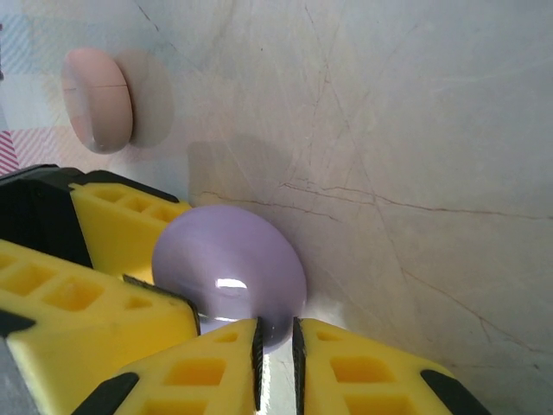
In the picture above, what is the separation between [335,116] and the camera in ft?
0.26

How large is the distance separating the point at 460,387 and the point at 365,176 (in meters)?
0.04

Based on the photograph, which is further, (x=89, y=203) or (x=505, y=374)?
(x=89, y=203)

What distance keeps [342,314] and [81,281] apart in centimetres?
7.0

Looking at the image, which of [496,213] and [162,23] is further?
[162,23]

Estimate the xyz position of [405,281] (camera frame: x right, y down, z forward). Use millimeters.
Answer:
(31, 17, 78)

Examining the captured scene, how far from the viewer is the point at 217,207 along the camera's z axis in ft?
0.34

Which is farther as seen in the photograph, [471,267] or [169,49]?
[169,49]

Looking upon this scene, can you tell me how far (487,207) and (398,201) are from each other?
0.02m

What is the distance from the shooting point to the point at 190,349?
0.233 ft

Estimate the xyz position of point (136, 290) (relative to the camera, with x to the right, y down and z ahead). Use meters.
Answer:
(-0.035, 0.021, 0.088)

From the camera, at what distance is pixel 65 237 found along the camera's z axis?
0.12m

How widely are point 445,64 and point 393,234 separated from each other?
36 millimetres

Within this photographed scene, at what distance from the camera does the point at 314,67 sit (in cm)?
8.1

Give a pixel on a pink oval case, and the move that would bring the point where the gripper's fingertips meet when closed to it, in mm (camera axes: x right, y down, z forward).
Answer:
[100,100], offset (-77, -82, 55)

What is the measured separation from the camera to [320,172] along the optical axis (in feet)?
0.29

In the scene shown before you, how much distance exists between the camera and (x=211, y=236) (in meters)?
0.09

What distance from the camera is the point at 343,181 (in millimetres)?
83
